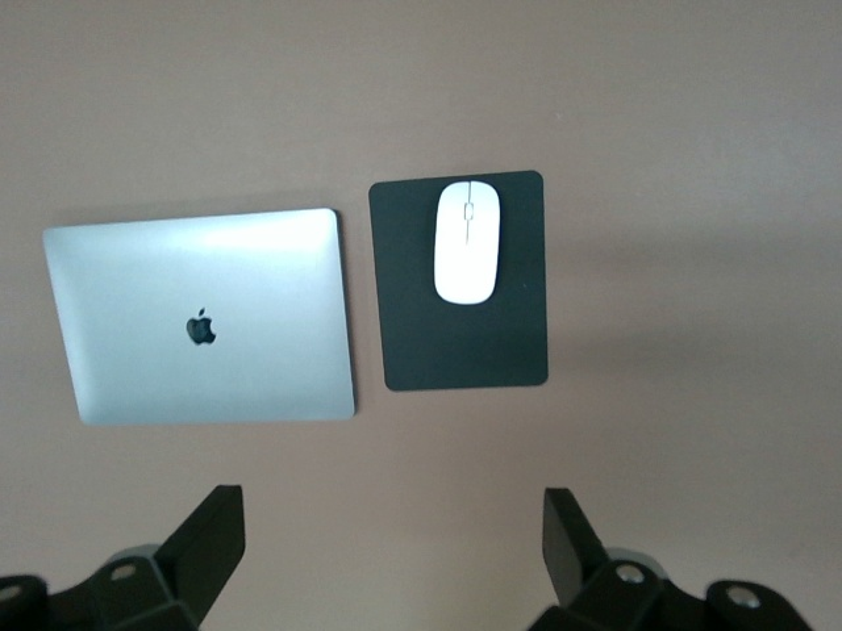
For the fingertips, which is closer: the laptop or the white mouse?
Answer: The white mouse.
